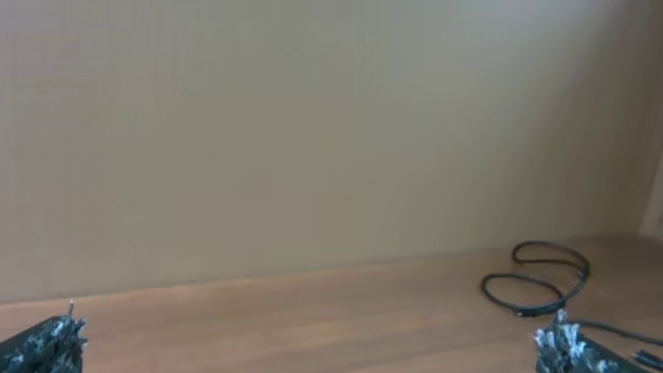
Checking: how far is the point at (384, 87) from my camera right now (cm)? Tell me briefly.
Along the camera's viewing axis, the point at (384, 87) is 69.7 cm out.
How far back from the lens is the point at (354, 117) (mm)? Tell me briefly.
Seen from the camera, the point at (354, 117) lies at a depth of 693 mm.
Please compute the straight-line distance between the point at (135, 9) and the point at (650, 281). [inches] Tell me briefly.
Between the point at (135, 9) and the point at (650, 281), the distance is 33.8 in.
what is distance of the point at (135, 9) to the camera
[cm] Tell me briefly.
Relative to the camera, the point at (135, 9) sits at a depth of 54.2 cm.
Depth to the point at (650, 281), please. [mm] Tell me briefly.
From the viewpoint of this photo, the point at (650, 281) is 793 mm away.
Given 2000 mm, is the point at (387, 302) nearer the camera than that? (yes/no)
yes
